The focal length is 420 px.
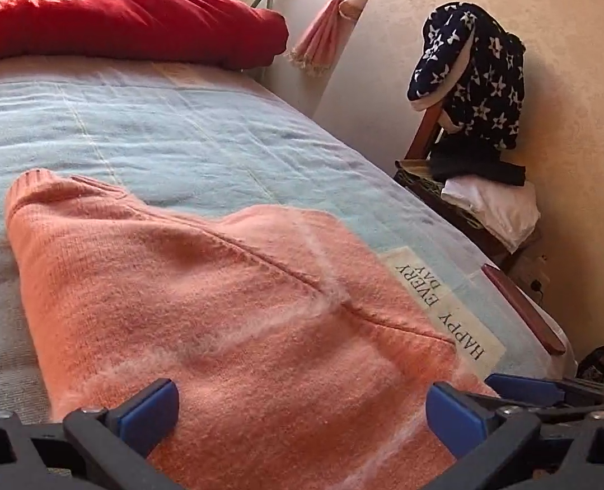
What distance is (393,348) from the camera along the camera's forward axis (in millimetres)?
233

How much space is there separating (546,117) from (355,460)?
1431 mm

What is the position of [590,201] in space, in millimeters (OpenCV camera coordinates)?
(958, -172, 1147)

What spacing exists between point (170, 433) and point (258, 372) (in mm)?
53

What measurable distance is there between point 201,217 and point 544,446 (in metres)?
0.269

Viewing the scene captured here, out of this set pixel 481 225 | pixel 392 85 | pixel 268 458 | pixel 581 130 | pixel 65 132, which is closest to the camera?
pixel 268 458

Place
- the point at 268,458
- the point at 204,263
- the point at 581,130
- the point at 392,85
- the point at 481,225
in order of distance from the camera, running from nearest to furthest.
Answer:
the point at 268,458 → the point at 204,263 → the point at 481,225 → the point at 581,130 → the point at 392,85

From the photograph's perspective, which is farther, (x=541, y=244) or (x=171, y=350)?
(x=541, y=244)

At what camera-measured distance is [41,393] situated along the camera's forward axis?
0.163 m

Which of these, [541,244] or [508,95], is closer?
[508,95]

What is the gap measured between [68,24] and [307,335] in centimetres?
64.8

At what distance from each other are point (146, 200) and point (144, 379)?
0.664 feet

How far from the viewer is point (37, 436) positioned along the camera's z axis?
7.5 cm

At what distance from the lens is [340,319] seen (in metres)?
0.231

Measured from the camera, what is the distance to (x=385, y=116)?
164.9 cm

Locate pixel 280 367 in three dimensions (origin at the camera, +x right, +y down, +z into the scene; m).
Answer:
(-0.010, 0.055, 0.183)

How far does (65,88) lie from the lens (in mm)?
466

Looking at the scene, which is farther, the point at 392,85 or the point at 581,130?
the point at 392,85

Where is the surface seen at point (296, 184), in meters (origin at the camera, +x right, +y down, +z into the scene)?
(-0.006, -0.069, 0.469)

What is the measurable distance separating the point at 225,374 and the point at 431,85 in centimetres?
107.1

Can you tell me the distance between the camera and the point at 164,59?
705 mm

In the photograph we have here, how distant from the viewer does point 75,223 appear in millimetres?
194

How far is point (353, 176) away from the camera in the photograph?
562mm
